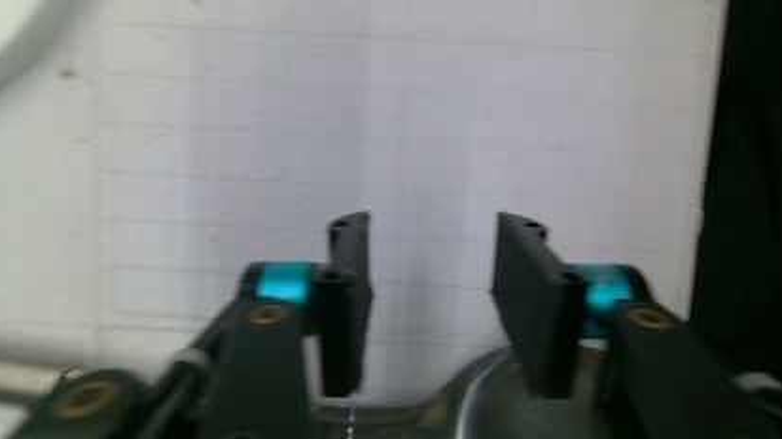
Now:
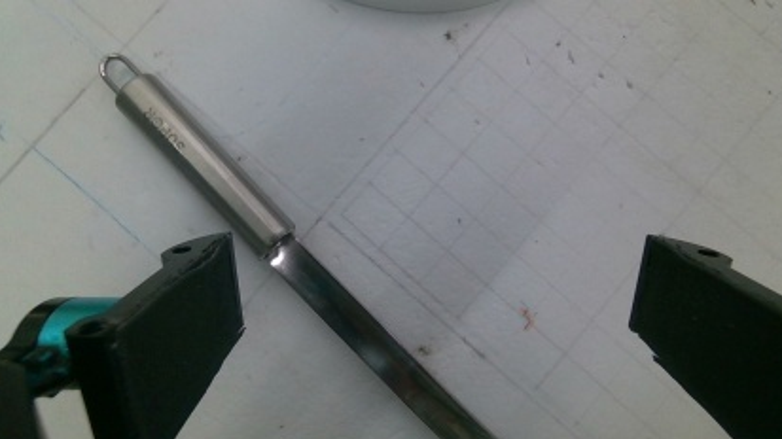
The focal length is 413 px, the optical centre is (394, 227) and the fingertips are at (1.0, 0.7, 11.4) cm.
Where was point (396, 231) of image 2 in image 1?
[169, 289]
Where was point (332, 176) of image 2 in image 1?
[76, 286]
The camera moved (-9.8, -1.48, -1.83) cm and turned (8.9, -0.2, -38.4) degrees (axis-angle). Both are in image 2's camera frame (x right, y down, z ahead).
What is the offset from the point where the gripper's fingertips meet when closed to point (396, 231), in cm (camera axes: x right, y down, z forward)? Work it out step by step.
In image 1: (169, 289)
Lens distortion: small
Without the rotation = (169, 289) rotated by (-8.9, 0.2, 38.4) degrees = (159, 195)
Disparity in x = 159 − 396 = -237 px
Pixels from centre = 159 − 394 = -235 px
Depth = (focal length × move right − pixels from centre × move ahead) ÷ disparity = (413 × (-9.8) − (-235) × (-1.83)) ÷ (-237) = (-4047.4 − 430.05) ÷ (-237) = -4477.45 ÷ (-237) = 18.9 cm
Right of the camera = (x − centre x) × depth ÷ focal length = (396 − 394) × 18.9 ÷ 413 = 0.1 cm
Down from the camera = (y − centre y) × depth ÷ focal length = (231 − 227) × 18.9 ÷ 413 = 0.2 cm
From the fingertips = (right, down, depth) − fingertips = (0.1, 0.2, 18.9) − (1.0, 0.7, 11.4) = (-0.9, -0.5, 7.5) cm
Between the fingers? no
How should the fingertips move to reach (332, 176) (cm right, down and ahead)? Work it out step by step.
In image 1: (76, 286)
Lens distortion: small
Without the rotation = (76, 286) rotated by (-8.9, 0.2, 38.4) degrees = (92, 136)
Disparity in x = 92 − 332 = -240 px
Pixels from centre = 92 − 394 = -302 px
Depth = (focal length × move right − pixels from centre × move ahead) ÷ disparity = (413 × (-9.8) − (-302) × (-1.83)) ÷ (-240) = (-4047.4 − 552.66) ÷ (-240) = -4600.06 ÷ (-240) = 19.2 cm
Right of the camera = (x − centre x) × depth ÷ focal length = (332 − 394) × 19.2 ÷ 413 = -2.9 cm
Down from the camera = (y − centre y) × depth ÷ focal length = (176 − 227) × 19.2 ÷ 413 = -2.4 cm
From the fingertips = (right, down, depth) − fingertips = (-2.9, -2.4, 19.2) − (1.0, 0.7, 11.4) = (-3.9, -3.1, 7.8) cm
Between the fingers? no
